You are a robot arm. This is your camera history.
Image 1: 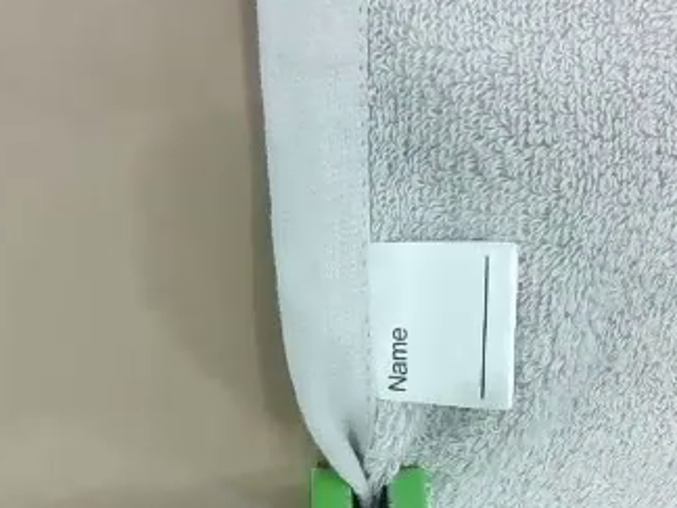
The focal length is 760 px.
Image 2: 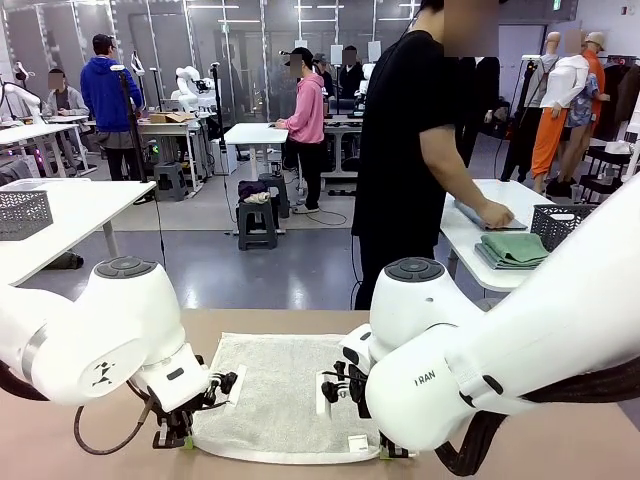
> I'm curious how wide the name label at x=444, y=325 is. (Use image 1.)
28 millimetres.
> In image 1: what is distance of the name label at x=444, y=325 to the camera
142 millimetres.
